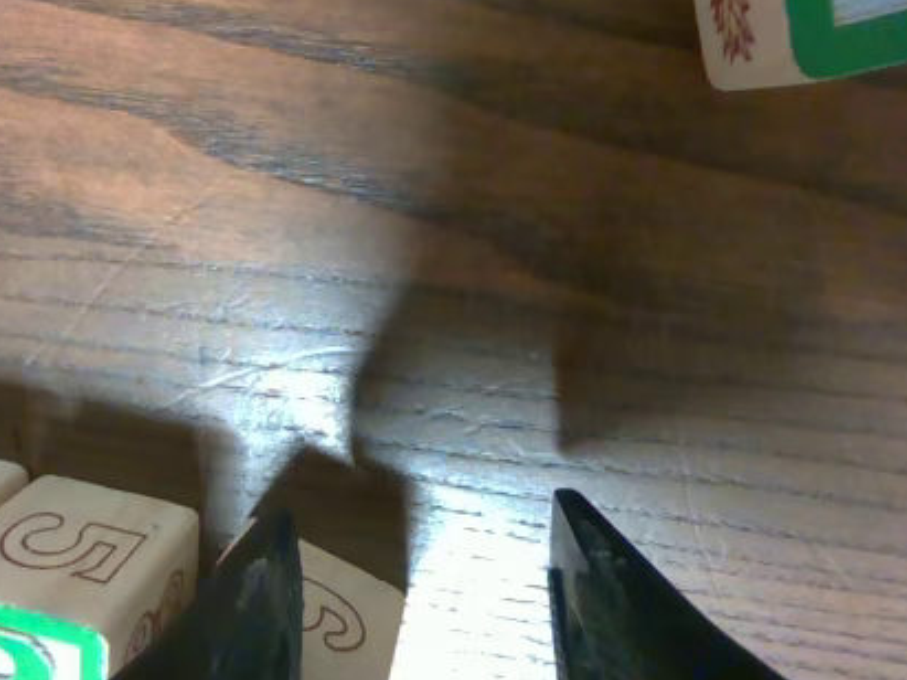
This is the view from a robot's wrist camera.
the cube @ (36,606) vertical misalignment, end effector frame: Down 0.3 cm.
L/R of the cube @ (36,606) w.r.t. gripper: Left.
